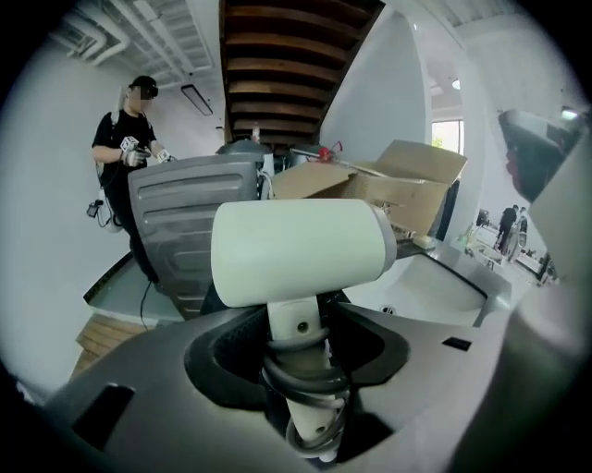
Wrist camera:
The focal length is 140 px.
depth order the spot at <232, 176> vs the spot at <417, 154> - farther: spot at <417, 154>
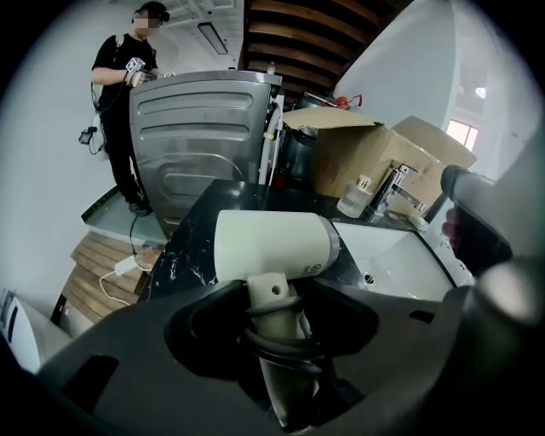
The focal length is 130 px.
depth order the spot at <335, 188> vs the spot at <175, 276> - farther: spot at <335, 188>
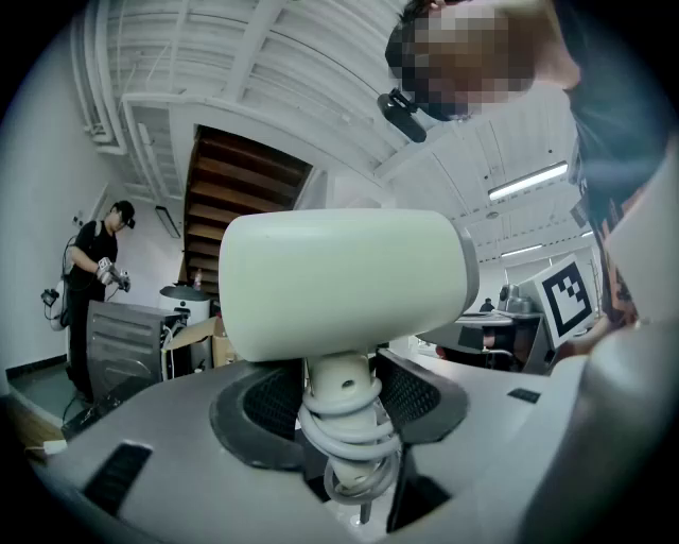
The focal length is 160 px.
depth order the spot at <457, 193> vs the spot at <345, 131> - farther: spot at <457, 193>
